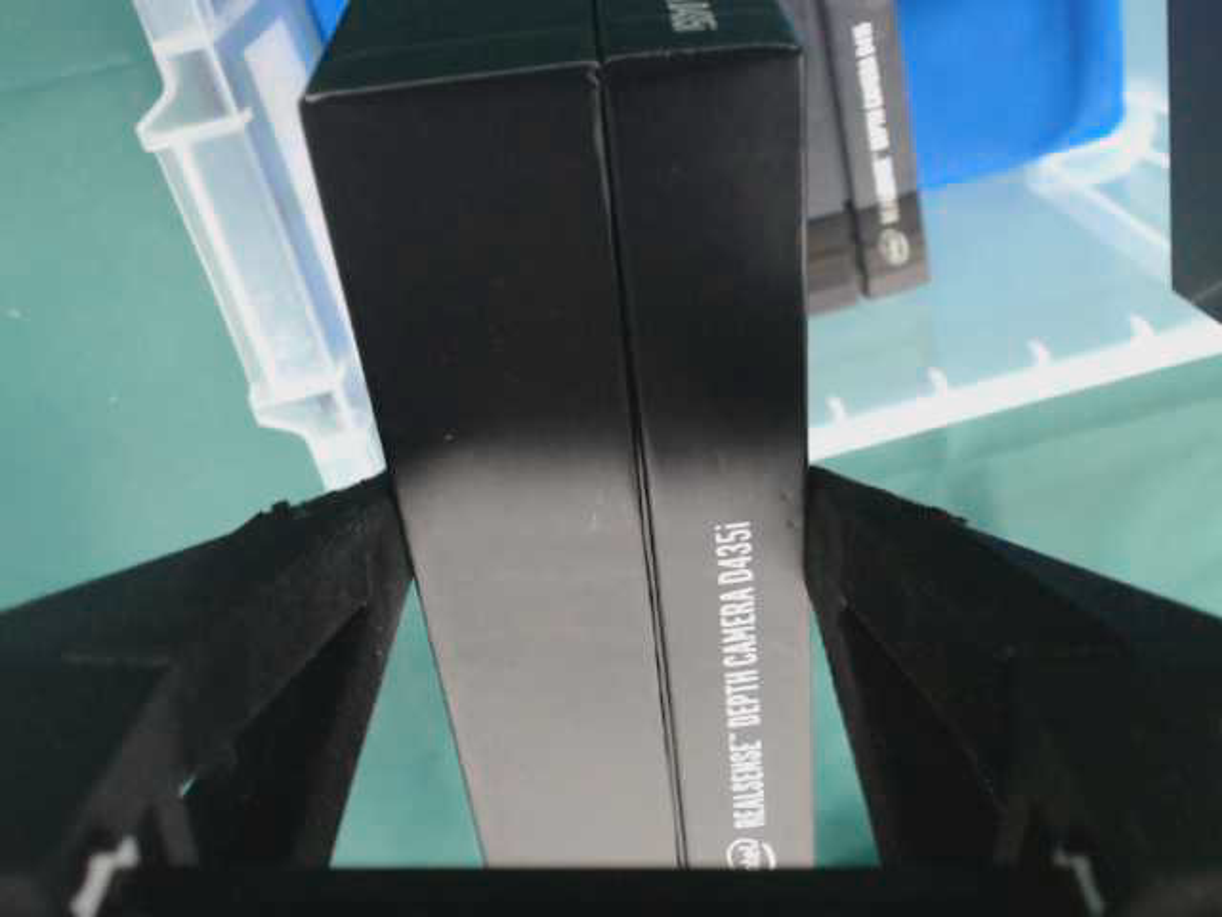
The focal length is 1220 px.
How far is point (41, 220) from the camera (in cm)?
44.2
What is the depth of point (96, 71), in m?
0.422
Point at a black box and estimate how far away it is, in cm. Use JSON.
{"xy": [701, 77], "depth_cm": 12.4}
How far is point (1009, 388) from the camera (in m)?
0.347
